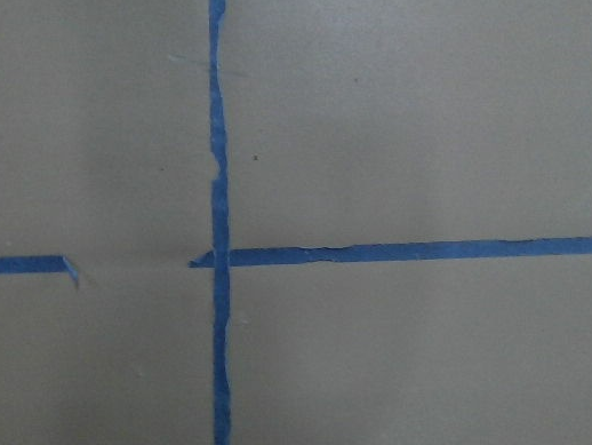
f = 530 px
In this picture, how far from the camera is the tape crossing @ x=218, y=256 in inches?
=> around 12.1 in
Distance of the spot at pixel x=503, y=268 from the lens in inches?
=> around 12.1 in
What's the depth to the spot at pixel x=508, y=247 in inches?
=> around 12.1 in
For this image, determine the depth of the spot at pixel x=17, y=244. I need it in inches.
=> around 12.2 in
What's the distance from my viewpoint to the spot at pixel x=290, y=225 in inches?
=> around 12.2 in
